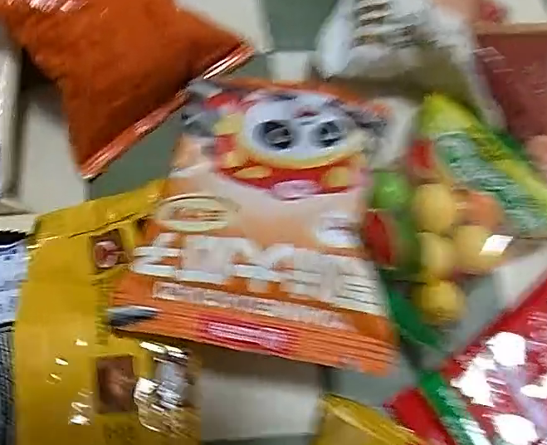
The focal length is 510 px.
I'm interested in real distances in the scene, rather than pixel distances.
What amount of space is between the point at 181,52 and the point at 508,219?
142mm

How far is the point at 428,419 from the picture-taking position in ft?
0.560

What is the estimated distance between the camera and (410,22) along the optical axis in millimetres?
206

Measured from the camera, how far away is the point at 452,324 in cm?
18.3

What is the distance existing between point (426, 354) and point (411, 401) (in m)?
0.019

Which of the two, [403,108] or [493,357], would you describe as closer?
[493,357]

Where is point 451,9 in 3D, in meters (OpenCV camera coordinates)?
(0.085, -0.102, 0.214)

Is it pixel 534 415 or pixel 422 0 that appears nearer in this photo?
pixel 534 415

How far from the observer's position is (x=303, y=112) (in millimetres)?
204

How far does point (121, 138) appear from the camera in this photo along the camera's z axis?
0.202 meters

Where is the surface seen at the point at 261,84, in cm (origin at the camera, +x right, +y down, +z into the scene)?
(-0.3, -5.7, 20.8)

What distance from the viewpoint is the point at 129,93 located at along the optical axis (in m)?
0.198

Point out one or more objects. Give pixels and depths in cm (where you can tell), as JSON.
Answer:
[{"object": "orange bag", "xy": [112, 26], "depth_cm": 19.0}, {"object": "red packet", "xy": [544, 358], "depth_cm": 18.0}, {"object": "large yellow bag", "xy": [112, 432]}]

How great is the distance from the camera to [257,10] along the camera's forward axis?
221 mm

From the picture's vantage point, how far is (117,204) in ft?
0.623

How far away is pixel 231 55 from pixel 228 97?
2.2 centimetres

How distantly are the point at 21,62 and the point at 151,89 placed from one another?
62 millimetres
